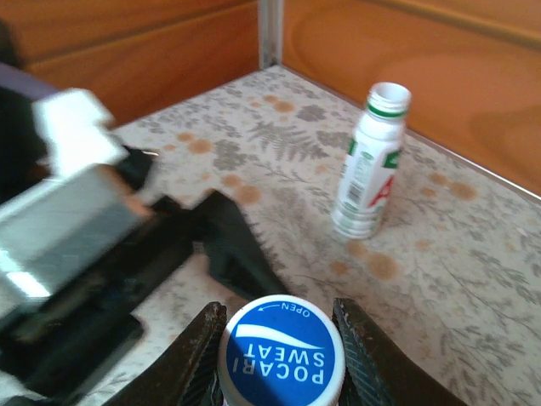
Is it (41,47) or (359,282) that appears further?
(41,47)

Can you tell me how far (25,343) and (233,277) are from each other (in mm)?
90

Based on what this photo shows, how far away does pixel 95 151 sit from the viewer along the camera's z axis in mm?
110

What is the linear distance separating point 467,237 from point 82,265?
1.564 ft

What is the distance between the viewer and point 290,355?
0.074 meters

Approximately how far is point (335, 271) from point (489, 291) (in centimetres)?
18.3

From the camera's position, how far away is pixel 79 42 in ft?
1.837

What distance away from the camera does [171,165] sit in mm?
546

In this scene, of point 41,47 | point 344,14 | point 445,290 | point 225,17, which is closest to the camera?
point 445,290

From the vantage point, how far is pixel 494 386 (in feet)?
1.046

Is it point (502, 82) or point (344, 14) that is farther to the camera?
point (344, 14)

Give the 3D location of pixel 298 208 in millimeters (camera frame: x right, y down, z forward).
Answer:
(41, 8, 481)

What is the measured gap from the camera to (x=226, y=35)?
2.437 ft

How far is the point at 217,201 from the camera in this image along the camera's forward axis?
0.176 m

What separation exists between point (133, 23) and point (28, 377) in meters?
0.632

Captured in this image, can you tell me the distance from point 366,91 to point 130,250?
64.8cm

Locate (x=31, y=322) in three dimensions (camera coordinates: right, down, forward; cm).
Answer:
(-9.6, 4.8, 13.1)

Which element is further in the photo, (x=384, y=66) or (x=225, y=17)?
(x=225, y=17)

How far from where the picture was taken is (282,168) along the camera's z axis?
0.540 meters

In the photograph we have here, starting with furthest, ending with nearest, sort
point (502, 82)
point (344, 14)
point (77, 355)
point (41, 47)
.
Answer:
point (344, 14) → point (41, 47) → point (502, 82) → point (77, 355)

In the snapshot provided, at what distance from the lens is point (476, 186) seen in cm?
51.0

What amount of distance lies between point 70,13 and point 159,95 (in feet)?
0.700

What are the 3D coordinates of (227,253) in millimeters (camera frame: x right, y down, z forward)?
(-22, 25, 168)
